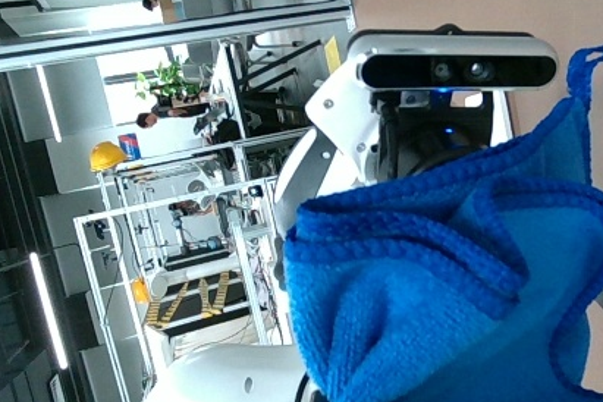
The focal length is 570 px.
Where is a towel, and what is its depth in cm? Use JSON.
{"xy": [442, 285], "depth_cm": 14.1}
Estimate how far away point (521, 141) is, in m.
0.16
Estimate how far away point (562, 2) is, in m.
0.68
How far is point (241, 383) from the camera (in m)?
0.46
